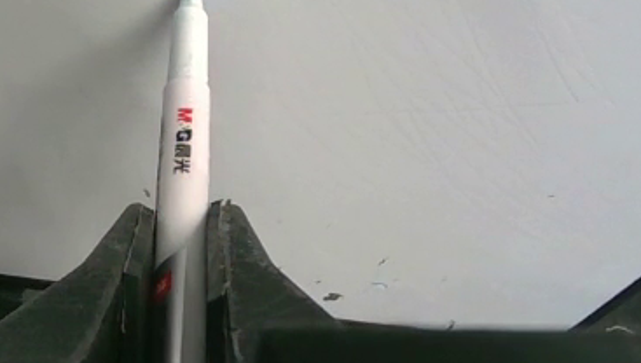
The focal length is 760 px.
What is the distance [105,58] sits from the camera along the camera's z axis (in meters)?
0.182

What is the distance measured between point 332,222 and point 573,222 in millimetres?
81

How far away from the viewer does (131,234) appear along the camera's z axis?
0.123 metres

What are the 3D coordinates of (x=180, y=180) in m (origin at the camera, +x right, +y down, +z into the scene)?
(-0.026, 0.000, 0.140)

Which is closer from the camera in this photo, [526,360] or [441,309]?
[526,360]

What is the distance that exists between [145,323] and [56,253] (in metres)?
0.137

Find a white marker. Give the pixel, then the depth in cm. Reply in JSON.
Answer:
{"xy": [182, 124], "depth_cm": 14.6}

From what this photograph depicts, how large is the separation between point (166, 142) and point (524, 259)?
0.174 m

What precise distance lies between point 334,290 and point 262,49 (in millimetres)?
125

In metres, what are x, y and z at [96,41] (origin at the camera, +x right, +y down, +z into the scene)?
(-0.054, -0.034, 0.177)

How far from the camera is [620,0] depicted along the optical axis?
0.191 metres

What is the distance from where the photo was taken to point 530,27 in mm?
194

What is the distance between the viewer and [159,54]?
0.603 ft

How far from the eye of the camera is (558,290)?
11.95 inches

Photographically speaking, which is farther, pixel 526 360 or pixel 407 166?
pixel 407 166

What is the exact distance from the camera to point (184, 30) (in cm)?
16.0

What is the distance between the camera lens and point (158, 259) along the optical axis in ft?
0.432

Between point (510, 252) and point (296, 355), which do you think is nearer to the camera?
point (296, 355)
